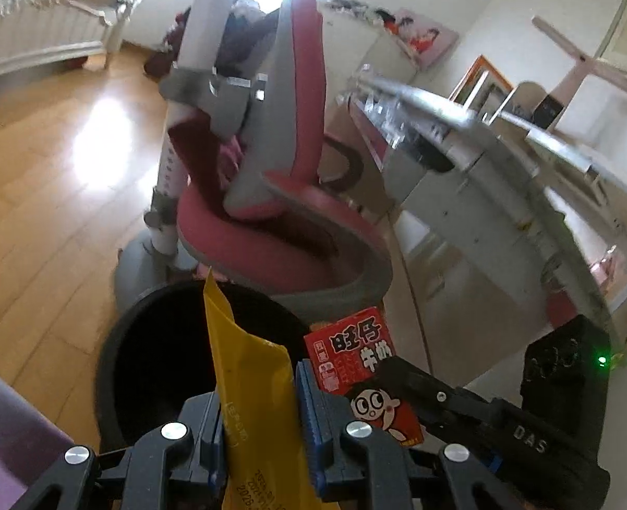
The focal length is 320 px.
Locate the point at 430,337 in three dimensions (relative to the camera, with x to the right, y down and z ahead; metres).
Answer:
(0.363, 0.242, 0.918)

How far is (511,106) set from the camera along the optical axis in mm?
771

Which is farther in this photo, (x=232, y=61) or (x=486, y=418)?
(x=232, y=61)

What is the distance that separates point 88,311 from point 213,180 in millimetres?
493

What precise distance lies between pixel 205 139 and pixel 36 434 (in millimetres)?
462

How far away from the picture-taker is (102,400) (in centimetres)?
18.0

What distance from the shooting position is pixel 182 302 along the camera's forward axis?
32.2 centimetres

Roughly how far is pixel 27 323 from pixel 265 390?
78.4 centimetres

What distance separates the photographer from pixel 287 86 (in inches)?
14.81

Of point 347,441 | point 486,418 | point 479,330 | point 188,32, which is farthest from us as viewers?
point 479,330

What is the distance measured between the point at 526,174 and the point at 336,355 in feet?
0.713

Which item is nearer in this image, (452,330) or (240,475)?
(240,475)

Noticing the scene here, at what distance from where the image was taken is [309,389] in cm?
9.4

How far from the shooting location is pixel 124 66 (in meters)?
2.020

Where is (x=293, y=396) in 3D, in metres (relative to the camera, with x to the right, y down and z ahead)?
(-0.005, 0.045, 0.096)

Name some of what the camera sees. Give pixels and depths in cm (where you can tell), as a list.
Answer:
- yellow snack wrapper (259, 413): 8.6 cm
- carton (353, 356): 18.5 cm
- white desk (483, 152): 25.3 cm
- black trash bin (155, 356)
- pink desk chair (275, 225): 55.4 cm

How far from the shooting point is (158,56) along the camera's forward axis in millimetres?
2032

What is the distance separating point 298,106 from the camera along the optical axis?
15.03 inches
